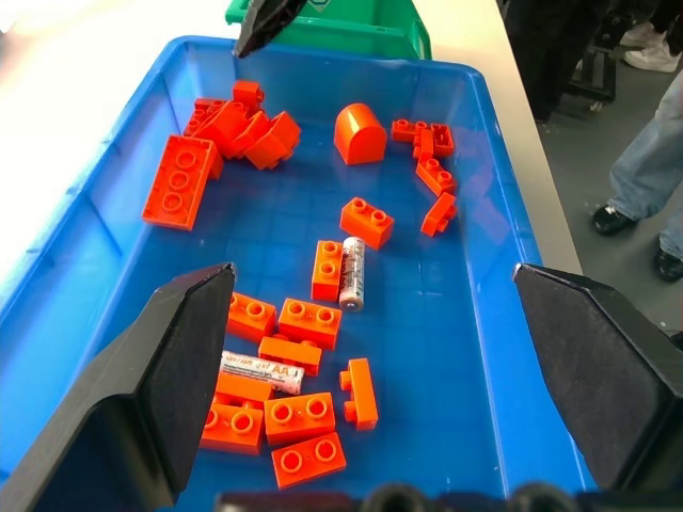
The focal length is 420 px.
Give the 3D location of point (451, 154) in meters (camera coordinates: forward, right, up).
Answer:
(0.312, 0.080, 0.077)

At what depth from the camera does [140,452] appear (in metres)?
0.06

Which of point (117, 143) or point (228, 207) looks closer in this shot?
point (117, 143)

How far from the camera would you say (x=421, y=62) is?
1.006ft

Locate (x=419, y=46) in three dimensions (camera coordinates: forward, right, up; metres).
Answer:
(0.324, 0.059, 0.163)

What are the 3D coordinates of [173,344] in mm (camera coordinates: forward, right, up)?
(66, -26, -14)

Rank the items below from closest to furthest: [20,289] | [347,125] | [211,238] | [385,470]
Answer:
[20,289], [385,470], [211,238], [347,125]

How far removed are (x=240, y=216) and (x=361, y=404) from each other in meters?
0.14

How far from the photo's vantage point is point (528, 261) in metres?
0.19

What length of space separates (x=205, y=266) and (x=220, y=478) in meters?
0.11

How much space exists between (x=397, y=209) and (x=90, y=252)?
180 millimetres

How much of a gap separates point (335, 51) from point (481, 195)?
154mm

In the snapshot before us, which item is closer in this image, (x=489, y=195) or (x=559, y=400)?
(x=559, y=400)

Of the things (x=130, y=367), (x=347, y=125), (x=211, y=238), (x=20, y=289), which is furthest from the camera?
(x=347, y=125)

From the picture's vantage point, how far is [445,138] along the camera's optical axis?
12.46 inches

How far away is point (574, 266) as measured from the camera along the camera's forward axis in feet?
0.86

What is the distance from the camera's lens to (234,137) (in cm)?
28.6

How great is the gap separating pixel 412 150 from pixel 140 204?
194mm

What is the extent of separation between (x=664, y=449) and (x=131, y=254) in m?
0.24

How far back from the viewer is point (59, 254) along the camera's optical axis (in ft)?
0.59

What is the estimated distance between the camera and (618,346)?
0.209 feet

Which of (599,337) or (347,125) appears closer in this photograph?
(599,337)

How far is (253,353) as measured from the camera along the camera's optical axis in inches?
8.28
